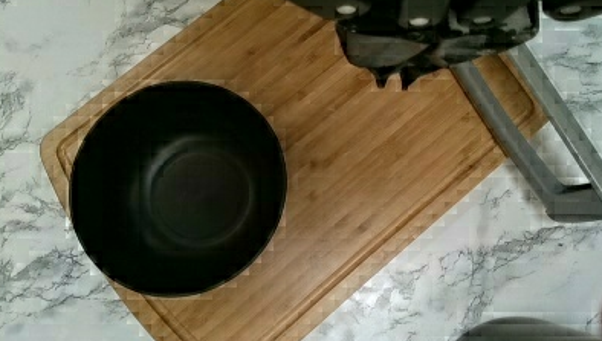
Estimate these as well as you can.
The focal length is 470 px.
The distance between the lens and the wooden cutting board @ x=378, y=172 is 428mm.
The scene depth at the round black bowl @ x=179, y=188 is 433mm.
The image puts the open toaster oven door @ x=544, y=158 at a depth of 428mm.
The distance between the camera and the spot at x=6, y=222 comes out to 458mm.
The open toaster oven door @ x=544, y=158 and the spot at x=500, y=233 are 80mm apart.
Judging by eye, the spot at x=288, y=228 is 424mm from the camera.
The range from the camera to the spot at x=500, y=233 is 429mm.
